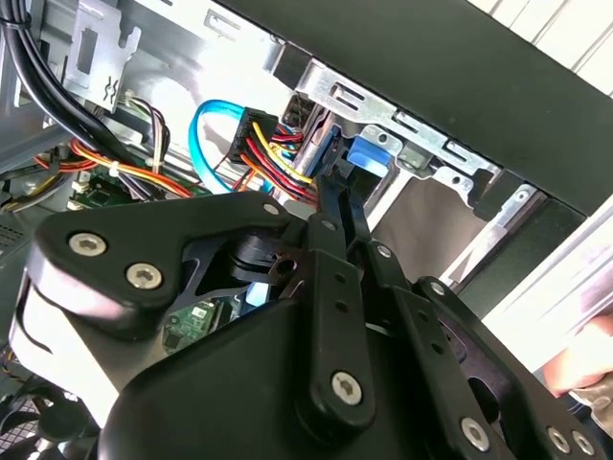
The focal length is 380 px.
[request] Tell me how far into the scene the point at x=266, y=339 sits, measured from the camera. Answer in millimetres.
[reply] ~75 mm
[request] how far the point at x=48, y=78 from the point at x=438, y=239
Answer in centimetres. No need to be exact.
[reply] ~22 cm
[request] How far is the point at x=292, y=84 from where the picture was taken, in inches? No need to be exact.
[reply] ~5 in
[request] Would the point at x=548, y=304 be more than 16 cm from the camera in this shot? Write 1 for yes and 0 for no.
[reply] 1
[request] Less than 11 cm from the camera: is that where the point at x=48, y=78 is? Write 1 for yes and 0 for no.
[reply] 0
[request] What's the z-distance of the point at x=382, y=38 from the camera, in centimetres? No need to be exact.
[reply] ~12 cm
